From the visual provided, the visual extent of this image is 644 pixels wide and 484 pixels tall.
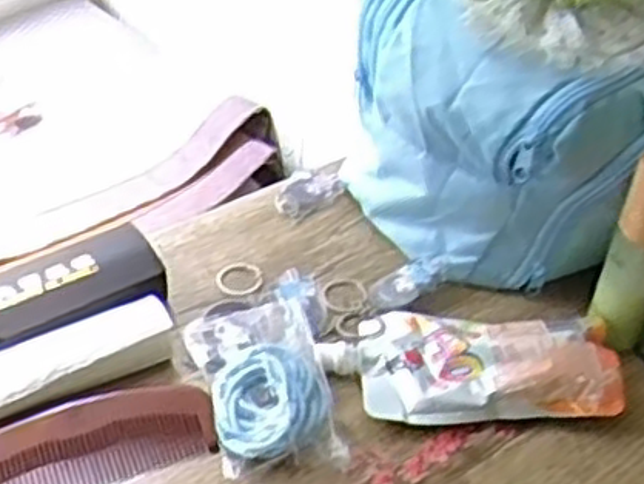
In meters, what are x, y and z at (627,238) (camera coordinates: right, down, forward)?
(0.176, -0.003, 0.566)

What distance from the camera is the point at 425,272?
632 millimetres

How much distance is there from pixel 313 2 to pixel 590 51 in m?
0.486

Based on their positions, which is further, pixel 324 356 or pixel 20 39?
pixel 20 39

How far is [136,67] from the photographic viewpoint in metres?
1.195

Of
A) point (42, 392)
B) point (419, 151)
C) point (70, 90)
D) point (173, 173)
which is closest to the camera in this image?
point (42, 392)

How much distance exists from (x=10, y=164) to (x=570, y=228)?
651mm

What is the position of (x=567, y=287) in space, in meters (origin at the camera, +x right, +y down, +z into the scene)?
(0.158, 0.029, 0.635)

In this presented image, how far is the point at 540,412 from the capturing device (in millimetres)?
568

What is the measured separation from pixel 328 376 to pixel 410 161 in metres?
0.147

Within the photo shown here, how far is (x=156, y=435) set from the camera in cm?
54.0

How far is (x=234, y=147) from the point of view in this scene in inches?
41.78

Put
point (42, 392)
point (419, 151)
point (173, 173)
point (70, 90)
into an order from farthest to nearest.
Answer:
point (70, 90)
point (173, 173)
point (419, 151)
point (42, 392)

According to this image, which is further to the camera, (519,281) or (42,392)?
(519,281)

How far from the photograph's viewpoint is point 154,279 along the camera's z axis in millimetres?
608

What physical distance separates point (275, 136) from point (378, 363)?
1.761ft

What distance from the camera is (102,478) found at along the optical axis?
1.712 feet

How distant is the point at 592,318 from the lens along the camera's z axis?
0.597 metres

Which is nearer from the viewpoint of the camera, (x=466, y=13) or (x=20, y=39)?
(x=466, y=13)

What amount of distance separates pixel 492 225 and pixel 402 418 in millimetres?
139

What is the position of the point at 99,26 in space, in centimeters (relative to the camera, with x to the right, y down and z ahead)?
(-30.4, -29.3, 128.6)

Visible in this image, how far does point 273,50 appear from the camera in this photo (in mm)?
1066

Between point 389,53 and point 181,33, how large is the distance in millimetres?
657
